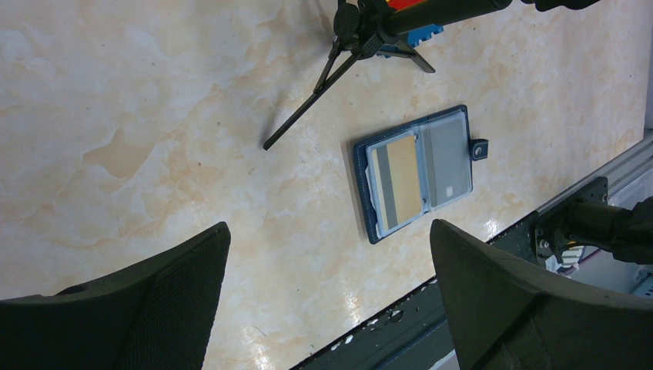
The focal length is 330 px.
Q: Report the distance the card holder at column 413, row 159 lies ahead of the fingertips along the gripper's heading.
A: 6.1 in
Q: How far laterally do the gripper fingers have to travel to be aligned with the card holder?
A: right: 3.2 in
